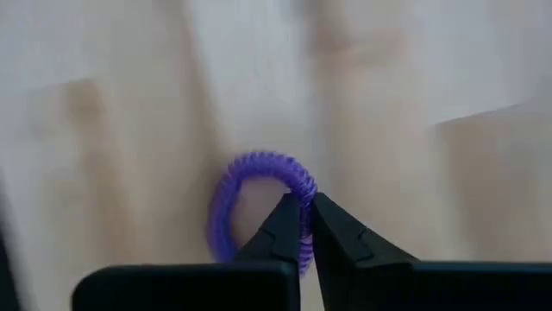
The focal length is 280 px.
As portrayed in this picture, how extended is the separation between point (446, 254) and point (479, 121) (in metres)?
0.058

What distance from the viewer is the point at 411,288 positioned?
0.124 ft

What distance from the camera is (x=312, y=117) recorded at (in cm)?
11.7

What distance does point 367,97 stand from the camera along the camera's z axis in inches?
4.58

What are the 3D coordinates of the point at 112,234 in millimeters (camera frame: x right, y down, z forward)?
(-72, 34, 118)

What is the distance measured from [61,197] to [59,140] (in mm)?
24

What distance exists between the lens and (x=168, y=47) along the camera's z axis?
116mm

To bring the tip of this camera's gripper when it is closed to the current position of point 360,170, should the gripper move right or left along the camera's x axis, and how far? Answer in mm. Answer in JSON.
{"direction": "right", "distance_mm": 22}

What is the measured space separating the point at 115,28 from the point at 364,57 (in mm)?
105

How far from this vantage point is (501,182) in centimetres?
11.7

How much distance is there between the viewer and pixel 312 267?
0.388ft

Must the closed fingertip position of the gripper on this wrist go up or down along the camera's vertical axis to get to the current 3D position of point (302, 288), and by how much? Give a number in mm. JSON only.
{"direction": "down", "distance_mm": 38}

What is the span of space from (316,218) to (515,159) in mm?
94

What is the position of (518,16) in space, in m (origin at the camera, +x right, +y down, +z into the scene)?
(0.099, -0.058, 0.116)

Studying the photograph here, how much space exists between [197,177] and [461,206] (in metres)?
0.112

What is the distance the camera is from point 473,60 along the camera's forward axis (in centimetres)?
11.6

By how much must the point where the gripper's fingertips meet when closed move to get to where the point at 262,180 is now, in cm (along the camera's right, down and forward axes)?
(-1.8, -0.8, 0.7)

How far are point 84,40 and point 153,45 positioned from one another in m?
0.030

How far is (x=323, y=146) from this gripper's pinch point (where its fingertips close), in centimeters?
2.4

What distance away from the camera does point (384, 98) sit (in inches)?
4.58

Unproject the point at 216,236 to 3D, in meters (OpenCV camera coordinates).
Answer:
(-0.027, 0.033, 0.115)

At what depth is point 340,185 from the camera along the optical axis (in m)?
0.117
